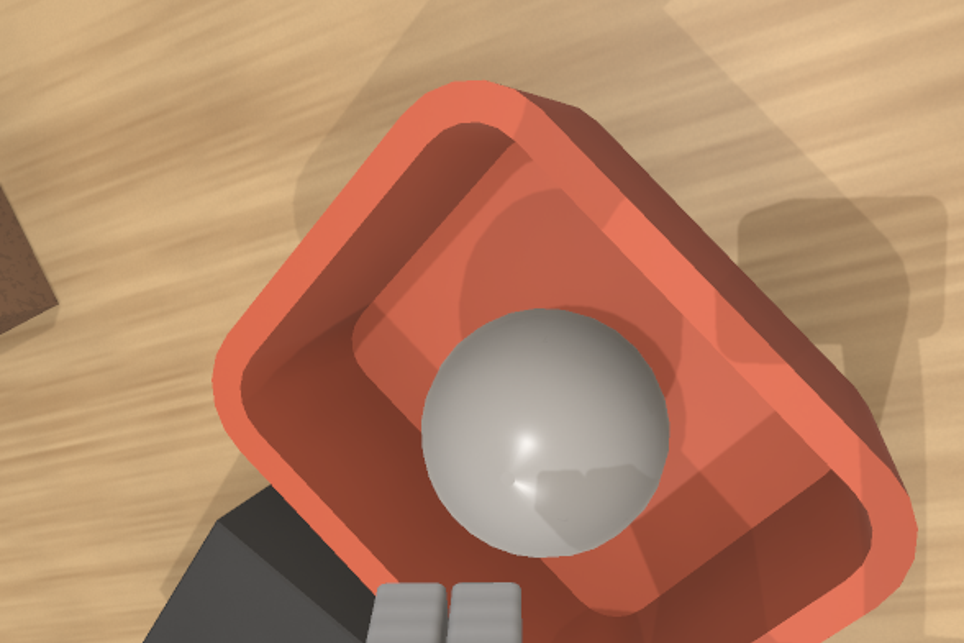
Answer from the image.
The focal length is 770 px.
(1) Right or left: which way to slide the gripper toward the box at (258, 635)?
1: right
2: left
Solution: 2
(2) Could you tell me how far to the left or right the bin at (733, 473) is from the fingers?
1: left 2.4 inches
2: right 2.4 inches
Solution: 2
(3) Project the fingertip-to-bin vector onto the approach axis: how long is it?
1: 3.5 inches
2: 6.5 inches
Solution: 1
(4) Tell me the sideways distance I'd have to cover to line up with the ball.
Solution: right 0.5 inches
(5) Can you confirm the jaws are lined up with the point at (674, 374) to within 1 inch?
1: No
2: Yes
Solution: 1
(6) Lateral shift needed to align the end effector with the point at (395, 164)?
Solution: left 0.6 inches
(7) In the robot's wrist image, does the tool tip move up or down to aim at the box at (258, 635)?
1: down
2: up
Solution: 1
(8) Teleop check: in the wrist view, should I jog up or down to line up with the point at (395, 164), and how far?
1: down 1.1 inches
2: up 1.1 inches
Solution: 2
